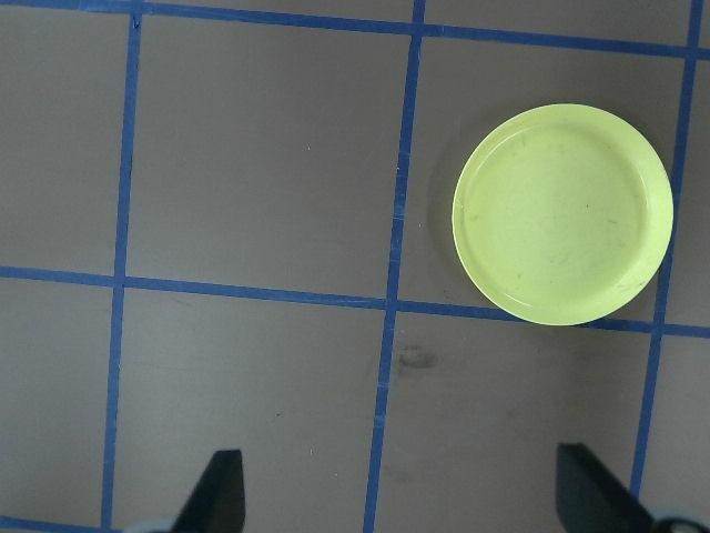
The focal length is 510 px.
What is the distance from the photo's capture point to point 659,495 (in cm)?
46.7

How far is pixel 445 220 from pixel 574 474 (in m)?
0.332

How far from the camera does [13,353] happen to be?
1.528 ft

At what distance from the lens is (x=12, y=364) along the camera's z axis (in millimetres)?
466

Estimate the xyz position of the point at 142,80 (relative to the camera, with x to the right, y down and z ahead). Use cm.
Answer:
(-18.8, -16.1, 44.5)

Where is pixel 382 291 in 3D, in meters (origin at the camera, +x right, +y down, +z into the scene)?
(0.020, 0.023, 0.456)

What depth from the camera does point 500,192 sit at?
0.444 m

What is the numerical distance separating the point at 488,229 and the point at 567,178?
0.263 feet

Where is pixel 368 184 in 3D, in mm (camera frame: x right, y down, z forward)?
(8, -71, 449)

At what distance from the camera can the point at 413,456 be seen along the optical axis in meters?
0.468

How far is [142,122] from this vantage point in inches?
17.61

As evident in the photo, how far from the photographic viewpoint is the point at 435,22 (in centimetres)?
43.7

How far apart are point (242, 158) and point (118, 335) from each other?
0.196m

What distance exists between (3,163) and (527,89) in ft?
1.521

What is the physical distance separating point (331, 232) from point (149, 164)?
6.70 inches

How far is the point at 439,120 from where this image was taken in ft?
1.456

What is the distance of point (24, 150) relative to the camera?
0.451 meters

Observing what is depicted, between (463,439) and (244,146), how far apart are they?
32.7cm
